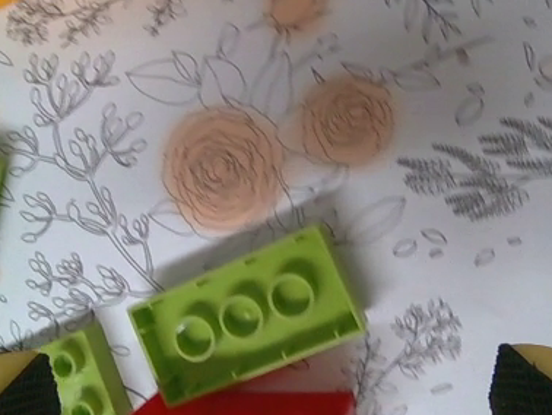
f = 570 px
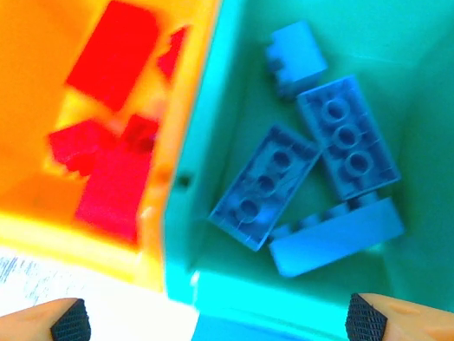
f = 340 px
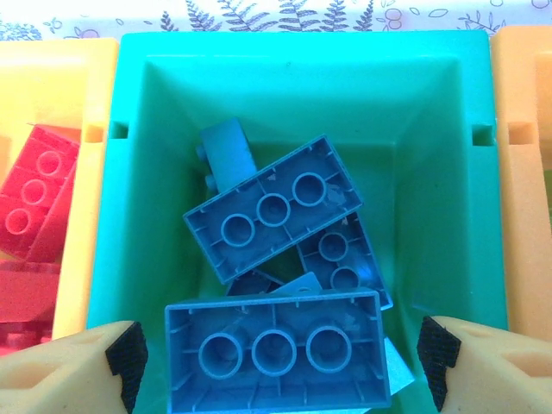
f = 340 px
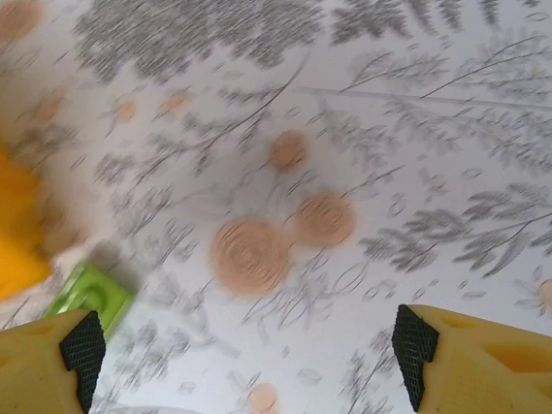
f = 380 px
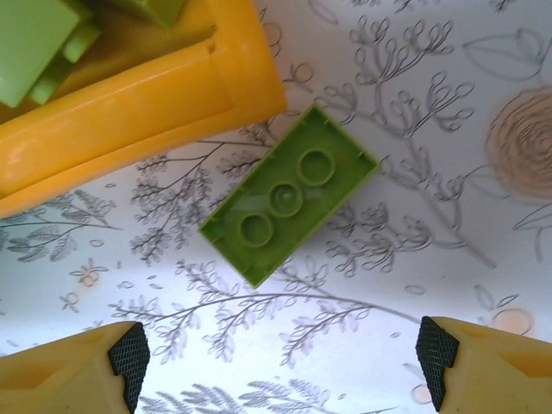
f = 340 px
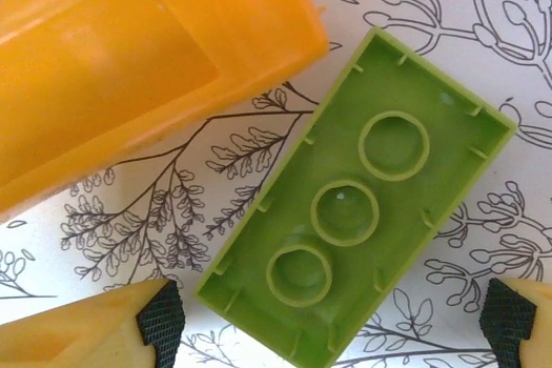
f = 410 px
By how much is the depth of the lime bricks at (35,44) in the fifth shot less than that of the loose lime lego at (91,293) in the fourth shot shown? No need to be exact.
0.10 m
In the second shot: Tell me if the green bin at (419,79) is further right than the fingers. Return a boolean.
true
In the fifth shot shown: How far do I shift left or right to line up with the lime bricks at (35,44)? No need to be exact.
0.06 m left
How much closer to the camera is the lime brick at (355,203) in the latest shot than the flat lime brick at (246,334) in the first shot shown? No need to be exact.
0.08 m
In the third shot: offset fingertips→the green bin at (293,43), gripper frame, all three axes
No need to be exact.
0.00 m right, 0.07 m up and 0.05 m forward
